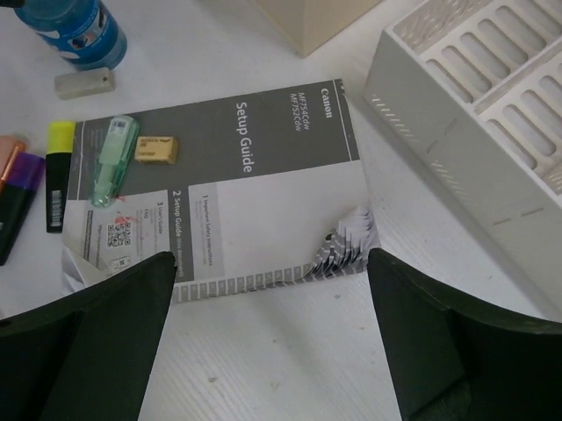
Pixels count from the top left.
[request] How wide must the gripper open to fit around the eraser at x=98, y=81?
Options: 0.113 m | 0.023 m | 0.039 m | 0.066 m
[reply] 0.023 m
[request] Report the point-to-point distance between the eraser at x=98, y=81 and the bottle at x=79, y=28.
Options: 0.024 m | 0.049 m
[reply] 0.049 m
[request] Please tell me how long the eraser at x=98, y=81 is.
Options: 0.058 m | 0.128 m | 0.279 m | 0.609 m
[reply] 0.058 m
